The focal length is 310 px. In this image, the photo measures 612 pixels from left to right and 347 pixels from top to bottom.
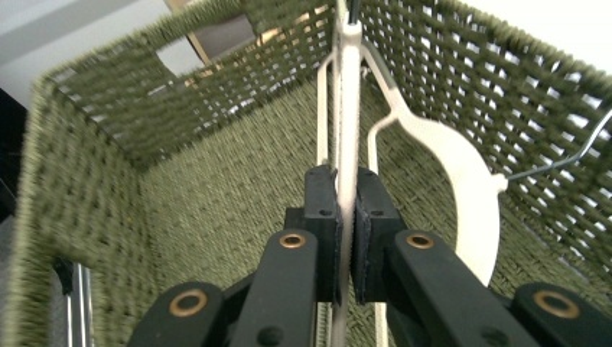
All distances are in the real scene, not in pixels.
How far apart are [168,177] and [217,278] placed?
0.121 metres

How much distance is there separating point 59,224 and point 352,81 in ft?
0.589

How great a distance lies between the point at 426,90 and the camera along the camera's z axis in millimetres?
237

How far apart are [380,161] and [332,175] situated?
0.166 metres

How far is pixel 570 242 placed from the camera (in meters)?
0.187

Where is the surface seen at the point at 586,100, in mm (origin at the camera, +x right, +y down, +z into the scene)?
(120, -31, 134)

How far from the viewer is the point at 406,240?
0.235ft

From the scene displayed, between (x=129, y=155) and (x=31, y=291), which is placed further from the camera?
(x=129, y=155)

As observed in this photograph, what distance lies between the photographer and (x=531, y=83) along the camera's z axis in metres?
0.153

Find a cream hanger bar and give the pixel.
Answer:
[348,109]

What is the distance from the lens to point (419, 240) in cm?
7.3

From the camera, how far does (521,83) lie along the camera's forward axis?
15.7cm

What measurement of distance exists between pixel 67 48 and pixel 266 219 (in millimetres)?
1289

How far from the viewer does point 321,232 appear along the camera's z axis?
80 mm

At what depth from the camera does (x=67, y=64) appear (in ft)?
0.768

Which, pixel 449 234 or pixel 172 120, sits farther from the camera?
pixel 172 120

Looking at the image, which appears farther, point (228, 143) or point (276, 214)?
point (228, 143)

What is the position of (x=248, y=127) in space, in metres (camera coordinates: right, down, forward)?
(-0.058, -0.046, 0.317)
